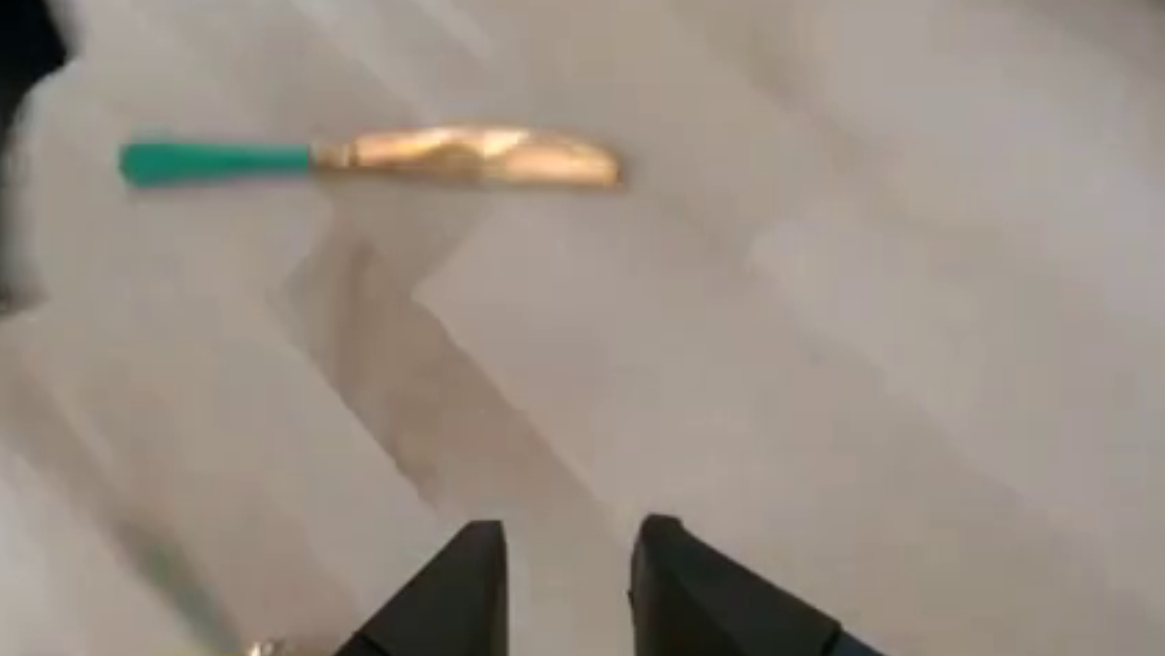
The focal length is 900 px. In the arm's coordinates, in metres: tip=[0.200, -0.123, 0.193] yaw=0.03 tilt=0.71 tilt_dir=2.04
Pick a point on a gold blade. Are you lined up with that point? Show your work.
Gold blade: at (518, 156)
Where the gripper would land if it went straight down: (729, 637)
Error right in the picture: about -0.063 m
Error up in the picture: about 0.176 m
Picture right, in the arm's axes = (cos(yaw), sin(yaw)) = (cos(0.03), sin(0.03)) = (1.000, 0.030)
Picture up, in the arm's axes = (-sin(yaw), cos(yaw)) = (-0.030, 1.000)
Move = error right * picture right + error up * picture up = -0.063 * (1.000, 0.030) + 0.176 * (-0.030, 1.000) = (-0.068, 0.174) m
New position = tip + move = (0.200, -0.123) + (-0.068, 0.174) = (0.132, 0.051) m
Length of the move = sqrt((-0.068)^2 + 0.174^2) = 0.187 m
Lined up (within 0.02 m)? 0.187 >= 0.02, so no
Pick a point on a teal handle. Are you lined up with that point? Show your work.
Teal handle: at (161, 161)
Where the gripper would land if it went straight down: (729, 637)
Error right in the picture: about -0.223 m
Error up in the picture: about 0.204 m
Picture right, in the arm's axes = (cos(yaw), sin(yaw)) = (cos(0.03), sin(0.03)) = (1.000, 0.030)
Picture up, in the arm's axes = (-sin(yaw), cos(yaw)) = (-0.030, 1.000)
Move = error right * picture right + error up * picture up = -0.223 * (1.000, 0.030) + 0.204 * (-0.030, 1.000) = (-0.229, 0.197) m
New position = tip + move = (0.200, -0.123) + (-0.229, 0.197) = (-0.029, 0.074) m
Length of the move = sqrt((-0.229)^2 + 0.197^2) = 0.302 m
Lined up (within 0.02 m)? 0.302 >= 0.02, so no
